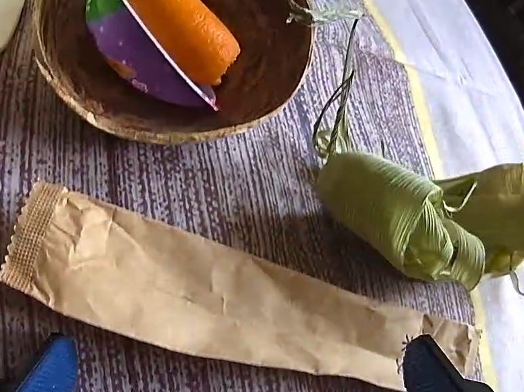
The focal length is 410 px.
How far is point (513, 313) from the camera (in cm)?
20.1
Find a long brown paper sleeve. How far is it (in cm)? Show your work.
Position in the image: (222, 295)
Edge pixels: (222, 360), (257, 257)
Size in the image = √((257 - 222)² + (360 - 257)²) = 109 px
Real size ≈ 3.6 cm
Distance from the camera = focal length · real size / size in the image = 410 · 3.6 / 109 = 13.5 cm
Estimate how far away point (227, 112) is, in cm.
14.4
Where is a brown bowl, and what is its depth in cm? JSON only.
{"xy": [249, 97], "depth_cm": 14.6}
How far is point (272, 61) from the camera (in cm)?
15.3
